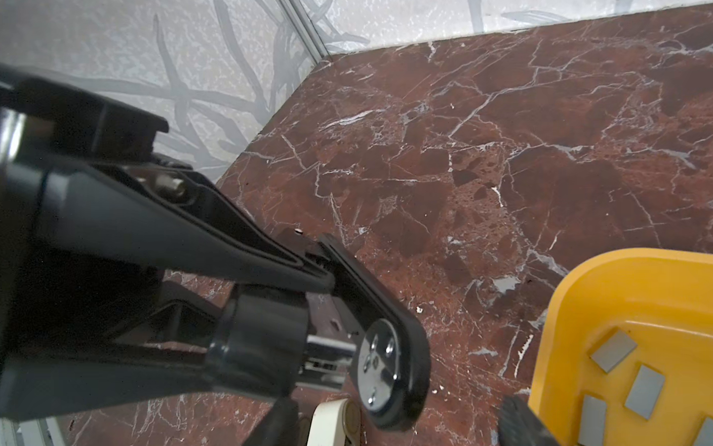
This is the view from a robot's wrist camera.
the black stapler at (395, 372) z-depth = 110 mm.
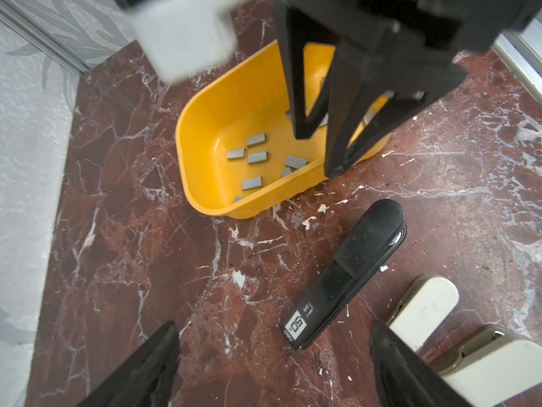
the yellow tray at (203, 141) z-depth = 318 mm.
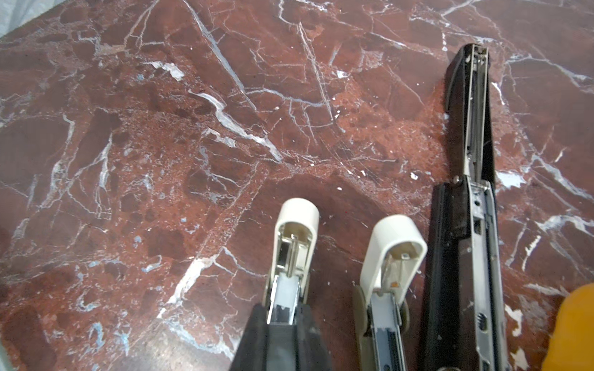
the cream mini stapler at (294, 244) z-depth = 138 mm.
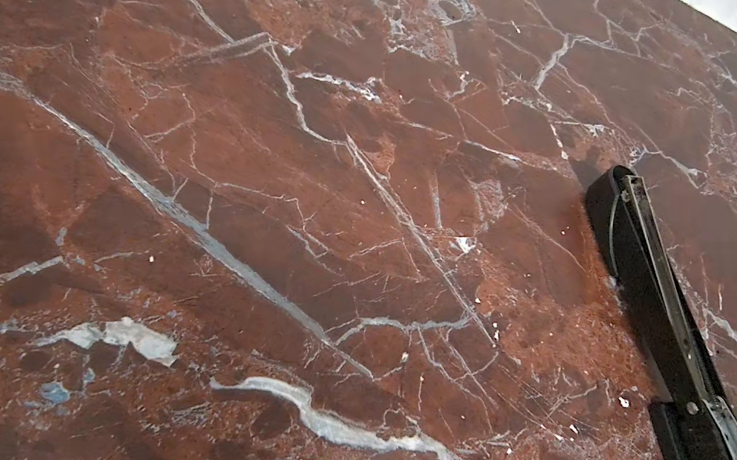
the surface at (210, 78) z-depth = 281 mm.
